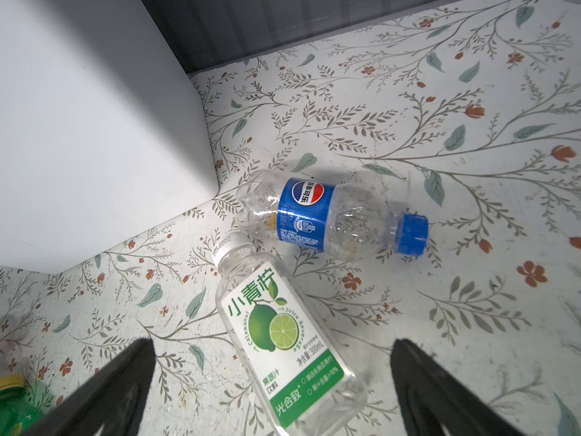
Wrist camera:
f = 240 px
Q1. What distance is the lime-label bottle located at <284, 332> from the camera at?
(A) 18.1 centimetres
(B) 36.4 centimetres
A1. A

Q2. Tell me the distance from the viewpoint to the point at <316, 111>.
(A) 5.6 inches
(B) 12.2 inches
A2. B

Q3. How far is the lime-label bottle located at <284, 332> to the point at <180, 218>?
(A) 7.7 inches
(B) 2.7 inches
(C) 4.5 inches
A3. A

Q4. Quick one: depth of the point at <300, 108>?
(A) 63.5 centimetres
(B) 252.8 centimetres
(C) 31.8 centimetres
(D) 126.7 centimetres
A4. C

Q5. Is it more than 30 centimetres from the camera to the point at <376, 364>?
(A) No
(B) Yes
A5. A

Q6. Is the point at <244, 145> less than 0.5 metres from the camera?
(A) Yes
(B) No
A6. A

